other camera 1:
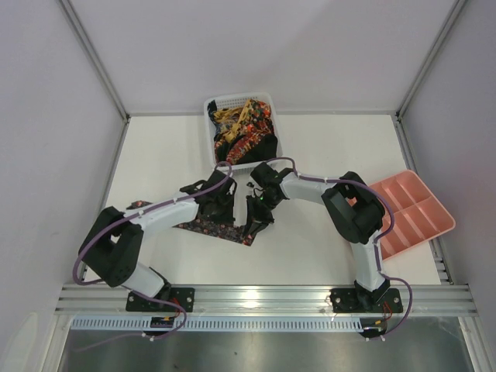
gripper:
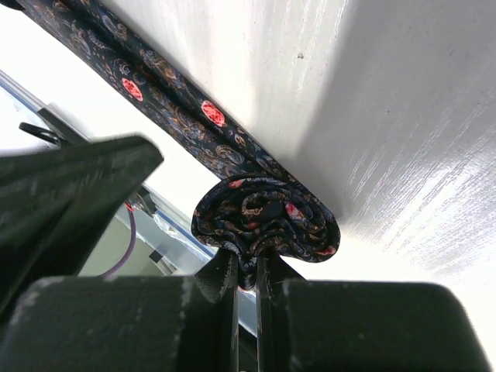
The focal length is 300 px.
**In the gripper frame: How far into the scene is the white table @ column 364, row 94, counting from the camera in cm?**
Approx. 7.9cm.

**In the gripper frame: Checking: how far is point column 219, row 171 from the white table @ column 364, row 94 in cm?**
Approx. 8.3cm.

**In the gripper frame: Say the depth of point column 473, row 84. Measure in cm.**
Approx. 6.1cm.

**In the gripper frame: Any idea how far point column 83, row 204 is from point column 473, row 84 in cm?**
Approx. 11.9cm.

